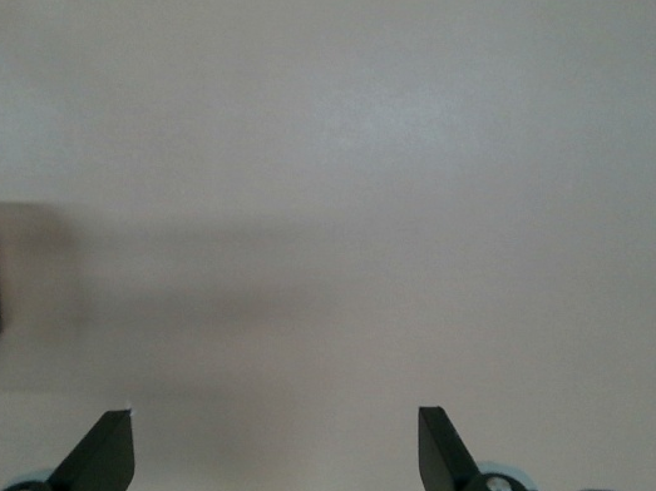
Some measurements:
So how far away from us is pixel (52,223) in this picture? That's 599 millimeters.
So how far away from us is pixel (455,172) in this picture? That's 597 millimeters.
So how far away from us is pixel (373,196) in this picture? That's 601 millimeters.
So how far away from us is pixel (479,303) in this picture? That's 626 millimeters.
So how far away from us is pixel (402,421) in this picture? That's 651 millimeters.
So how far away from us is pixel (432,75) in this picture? That's 578 millimeters.
